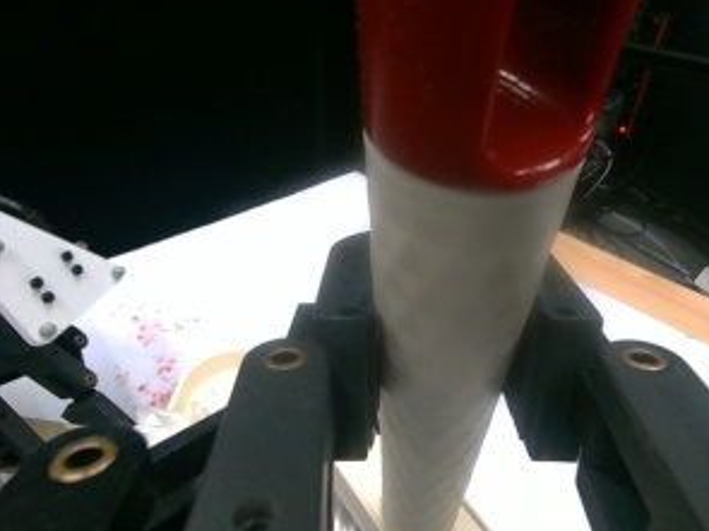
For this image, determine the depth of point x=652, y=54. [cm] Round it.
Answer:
about 96cm
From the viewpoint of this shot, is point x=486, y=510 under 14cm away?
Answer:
no
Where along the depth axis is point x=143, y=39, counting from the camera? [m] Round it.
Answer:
about 1.04m
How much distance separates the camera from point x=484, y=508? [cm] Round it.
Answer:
about 28cm
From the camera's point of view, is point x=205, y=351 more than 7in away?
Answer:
yes
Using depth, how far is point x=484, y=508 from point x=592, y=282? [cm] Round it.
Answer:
about 28cm
